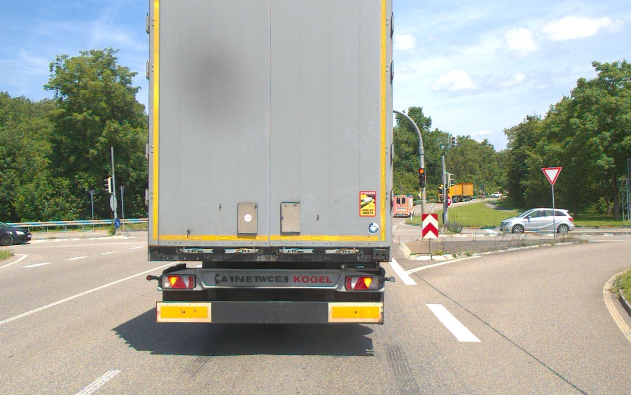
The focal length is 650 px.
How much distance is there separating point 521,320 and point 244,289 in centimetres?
418

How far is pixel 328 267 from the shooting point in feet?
29.6

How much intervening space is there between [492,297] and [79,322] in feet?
22.5

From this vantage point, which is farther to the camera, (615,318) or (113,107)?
(113,107)

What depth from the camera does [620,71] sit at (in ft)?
172

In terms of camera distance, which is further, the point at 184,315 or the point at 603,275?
the point at 603,275

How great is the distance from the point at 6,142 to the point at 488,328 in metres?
63.3

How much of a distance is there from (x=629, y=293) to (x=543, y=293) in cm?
156

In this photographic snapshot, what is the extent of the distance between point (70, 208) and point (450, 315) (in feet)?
166

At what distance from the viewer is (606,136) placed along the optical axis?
4963 centimetres

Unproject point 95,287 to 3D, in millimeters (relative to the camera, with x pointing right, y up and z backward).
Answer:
(-4485, -1755, -13336)

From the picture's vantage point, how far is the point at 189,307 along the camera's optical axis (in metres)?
6.79

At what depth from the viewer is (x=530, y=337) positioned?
7867mm

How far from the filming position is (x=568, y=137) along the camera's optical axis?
5244 cm

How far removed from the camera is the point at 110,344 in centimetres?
756

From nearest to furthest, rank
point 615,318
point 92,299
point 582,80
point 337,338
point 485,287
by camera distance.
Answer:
point 337,338 < point 615,318 < point 92,299 < point 485,287 < point 582,80

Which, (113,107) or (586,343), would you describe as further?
(113,107)

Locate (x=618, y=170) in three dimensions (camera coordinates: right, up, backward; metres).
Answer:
(27.43, 2.29, -58.38)

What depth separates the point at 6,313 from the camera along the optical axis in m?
10.1

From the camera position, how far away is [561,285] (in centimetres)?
1327

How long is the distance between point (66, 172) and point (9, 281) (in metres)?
45.4

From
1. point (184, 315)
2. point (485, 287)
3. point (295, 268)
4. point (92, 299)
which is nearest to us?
point (184, 315)

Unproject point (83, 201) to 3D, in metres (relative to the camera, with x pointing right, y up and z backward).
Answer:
(-19.46, -0.36, -55.05)
